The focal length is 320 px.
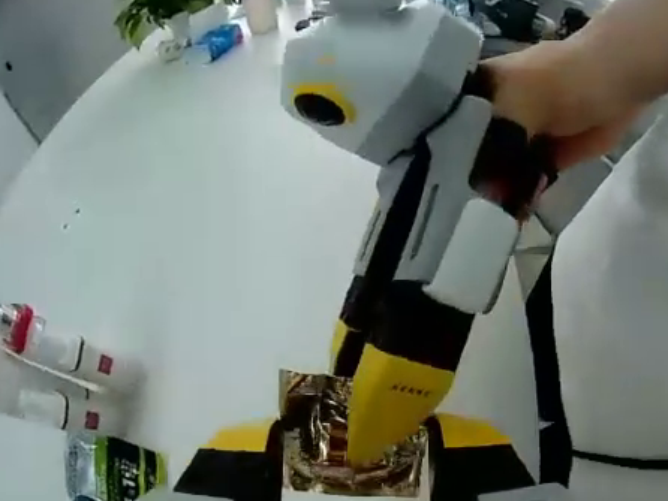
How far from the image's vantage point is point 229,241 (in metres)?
0.303

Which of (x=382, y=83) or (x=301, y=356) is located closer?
(x=382, y=83)

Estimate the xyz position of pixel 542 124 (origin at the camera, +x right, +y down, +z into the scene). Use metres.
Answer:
(0.072, -0.046, 0.087)

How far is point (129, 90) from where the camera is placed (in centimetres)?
62.5

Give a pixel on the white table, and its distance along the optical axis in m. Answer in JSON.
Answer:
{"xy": [201, 226], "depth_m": 0.320}

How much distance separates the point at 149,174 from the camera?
0.391 m

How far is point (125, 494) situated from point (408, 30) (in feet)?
1.220

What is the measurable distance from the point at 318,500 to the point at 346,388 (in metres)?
0.151

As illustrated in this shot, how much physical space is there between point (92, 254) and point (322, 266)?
1.043 ft

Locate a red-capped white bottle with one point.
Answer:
(36,341)

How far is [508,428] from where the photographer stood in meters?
0.182

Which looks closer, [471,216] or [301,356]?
[471,216]

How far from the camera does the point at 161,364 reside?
245mm

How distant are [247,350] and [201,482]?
19.3 cm

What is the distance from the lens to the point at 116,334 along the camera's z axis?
0.873 ft

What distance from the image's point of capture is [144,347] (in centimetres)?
25.5

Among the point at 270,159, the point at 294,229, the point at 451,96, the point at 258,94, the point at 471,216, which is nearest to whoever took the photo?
the point at 471,216

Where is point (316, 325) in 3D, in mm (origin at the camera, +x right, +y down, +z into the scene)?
(-14, 59, 247)

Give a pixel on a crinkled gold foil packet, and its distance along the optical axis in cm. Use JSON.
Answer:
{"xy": [315, 447], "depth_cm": 9.9}

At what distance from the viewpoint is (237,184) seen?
13.55 inches
